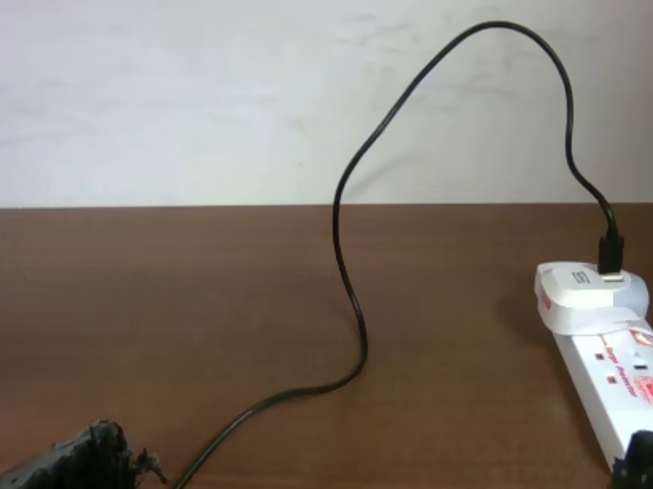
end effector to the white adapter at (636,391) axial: 17.7 cm
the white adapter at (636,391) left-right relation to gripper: right
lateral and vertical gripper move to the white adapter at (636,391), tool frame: right 15.2 cm / down 12.6 cm
